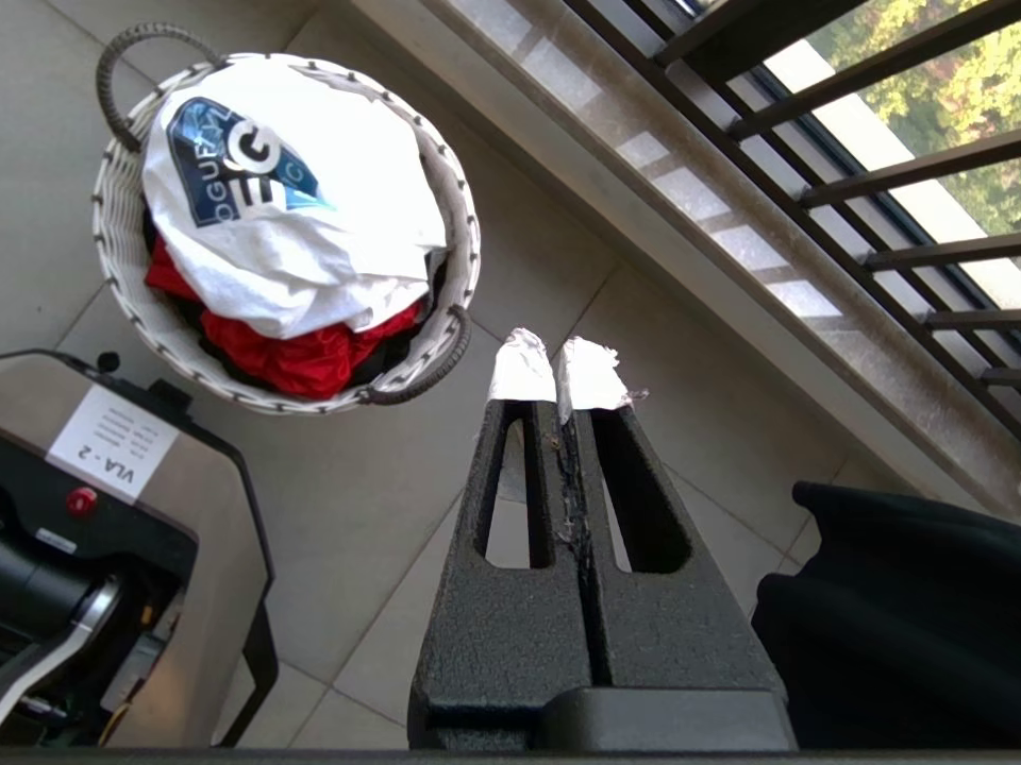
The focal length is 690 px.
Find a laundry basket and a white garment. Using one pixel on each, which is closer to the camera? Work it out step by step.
Laundry basket: pixel (120, 205), depth ≈ 76.7 cm
White garment: pixel (300, 261), depth ≈ 68.7 cm
Comparison: 68.7 < 76.7
Closer to the camera: white garment
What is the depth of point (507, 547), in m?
1.230
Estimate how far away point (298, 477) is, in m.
1.215
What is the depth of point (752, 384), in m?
1.372
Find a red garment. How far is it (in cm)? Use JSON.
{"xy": [304, 364], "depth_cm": 76.3}
